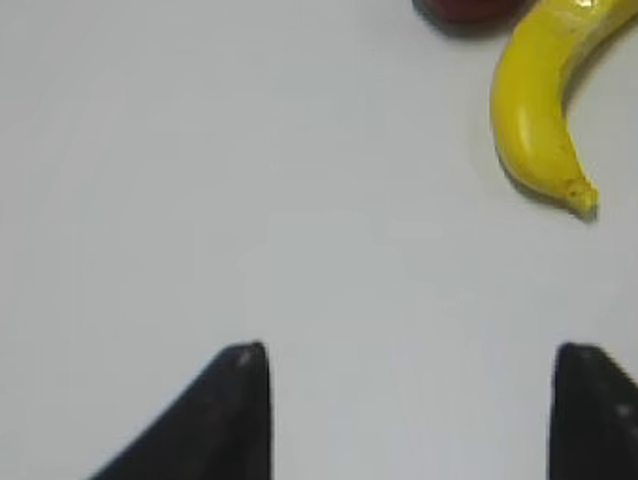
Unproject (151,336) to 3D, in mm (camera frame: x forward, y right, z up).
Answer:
(384, -67, -38)

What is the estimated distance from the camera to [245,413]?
0.335 feet

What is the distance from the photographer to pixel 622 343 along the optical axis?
1.126 feet

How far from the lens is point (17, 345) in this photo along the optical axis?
1.290 ft

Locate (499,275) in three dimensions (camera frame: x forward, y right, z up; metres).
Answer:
(0.369, 0.072, -0.014)

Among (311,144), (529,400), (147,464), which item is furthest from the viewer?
(311,144)

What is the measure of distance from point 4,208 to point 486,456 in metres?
0.248

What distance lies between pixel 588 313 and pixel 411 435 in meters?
0.082

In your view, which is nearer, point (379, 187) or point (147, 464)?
point (147, 464)

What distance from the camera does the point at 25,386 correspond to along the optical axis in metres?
0.381

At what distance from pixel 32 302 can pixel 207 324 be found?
0.079 m

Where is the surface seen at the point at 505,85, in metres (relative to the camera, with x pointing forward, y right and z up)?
(0.396, 0.081, 0.067)

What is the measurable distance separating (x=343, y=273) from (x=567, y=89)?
0.138 m

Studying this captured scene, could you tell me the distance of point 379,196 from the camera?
15.87 inches

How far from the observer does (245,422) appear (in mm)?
102

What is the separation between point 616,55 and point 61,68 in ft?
0.926

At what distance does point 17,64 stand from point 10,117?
3.9 cm

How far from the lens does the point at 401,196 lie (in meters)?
0.401

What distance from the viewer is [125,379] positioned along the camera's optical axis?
374 millimetres

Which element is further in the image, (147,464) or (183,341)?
(183,341)

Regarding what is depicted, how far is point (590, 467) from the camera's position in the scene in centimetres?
10.0

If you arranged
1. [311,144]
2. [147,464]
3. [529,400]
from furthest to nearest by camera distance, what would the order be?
[311,144], [529,400], [147,464]
